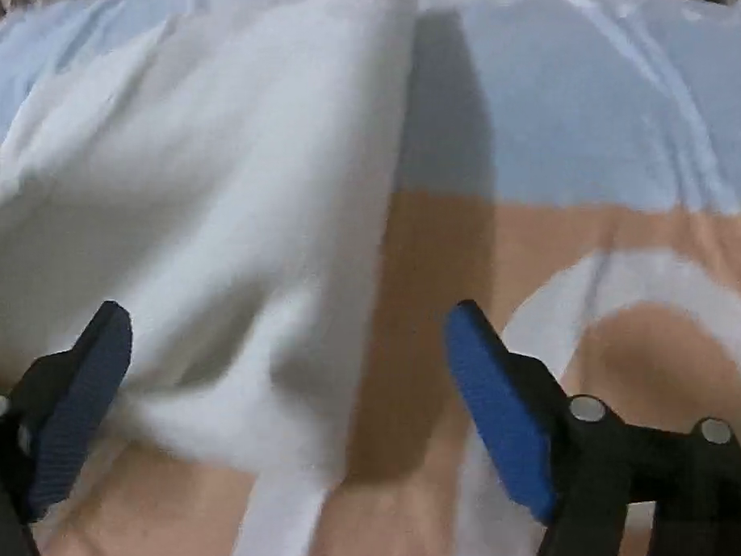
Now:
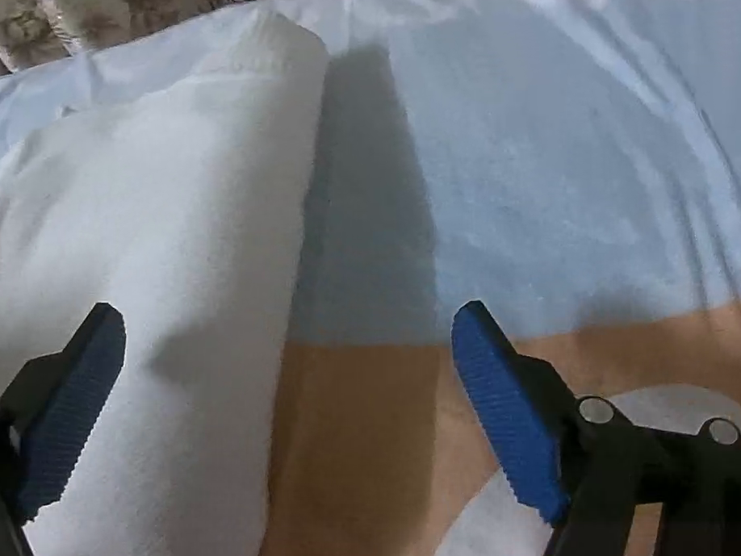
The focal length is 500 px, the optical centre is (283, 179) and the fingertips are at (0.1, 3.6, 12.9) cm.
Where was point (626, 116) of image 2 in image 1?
[637, 85]
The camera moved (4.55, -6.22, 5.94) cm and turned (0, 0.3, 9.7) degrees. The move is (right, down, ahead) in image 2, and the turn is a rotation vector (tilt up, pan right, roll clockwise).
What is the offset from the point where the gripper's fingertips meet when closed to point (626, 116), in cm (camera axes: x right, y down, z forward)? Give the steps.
In image 1: (637, 85)
Lens distortion: too large to triangulate
Depth by eye ≈ 17.9 cm
Right of the camera ≈ 15.0 cm
Down from the camera ≈ -2.7 cm
Offset = (right, down, depth) - fingertips = (15.0, -2.7, 17.9) - (0.1, 3.6, 12.9) = (14.9, -6.3, 5.0) cm
Between the fingers? no
